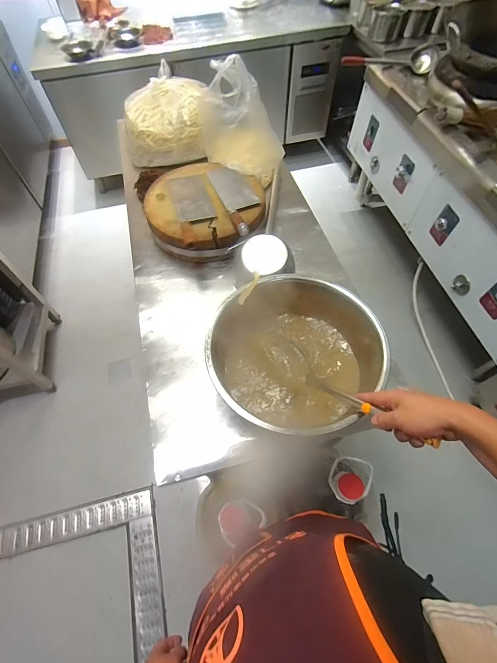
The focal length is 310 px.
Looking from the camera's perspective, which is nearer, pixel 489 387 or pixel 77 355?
pixel 489 387

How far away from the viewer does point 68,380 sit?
1.613 meters

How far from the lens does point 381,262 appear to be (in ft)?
6.746

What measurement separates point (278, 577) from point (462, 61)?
1979 millimetres

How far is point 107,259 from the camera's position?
217.0cm

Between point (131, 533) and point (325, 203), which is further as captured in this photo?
point (325, 203)

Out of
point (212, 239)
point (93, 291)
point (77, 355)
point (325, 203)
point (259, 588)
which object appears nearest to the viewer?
point (259, 588)

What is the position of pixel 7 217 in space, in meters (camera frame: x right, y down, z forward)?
(-1.289, -0.608, 1.664)

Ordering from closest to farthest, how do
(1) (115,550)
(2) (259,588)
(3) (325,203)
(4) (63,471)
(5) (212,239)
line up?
(2) (259,588), (5) (212,239), (1) (115,550), (4) (63,471), (3) (325,203)

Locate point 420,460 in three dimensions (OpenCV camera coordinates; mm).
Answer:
(690, 517, 1253)

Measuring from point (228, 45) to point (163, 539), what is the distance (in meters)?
2.987

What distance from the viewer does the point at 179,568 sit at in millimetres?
1189

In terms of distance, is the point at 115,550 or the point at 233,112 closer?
the point at 233,112

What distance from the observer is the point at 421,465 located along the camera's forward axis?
1.249 m

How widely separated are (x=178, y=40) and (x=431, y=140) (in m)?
1.755

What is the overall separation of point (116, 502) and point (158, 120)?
4.907ft

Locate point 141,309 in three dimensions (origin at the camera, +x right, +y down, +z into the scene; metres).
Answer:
(-0.297, -0.060, 0.862)

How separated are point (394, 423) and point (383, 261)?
184.2 cm

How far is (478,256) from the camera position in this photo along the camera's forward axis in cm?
119.6

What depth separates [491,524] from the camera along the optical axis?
1.065 m

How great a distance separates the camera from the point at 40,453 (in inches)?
58.26

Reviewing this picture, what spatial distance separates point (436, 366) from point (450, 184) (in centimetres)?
86.4

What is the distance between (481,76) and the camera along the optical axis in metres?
1.384
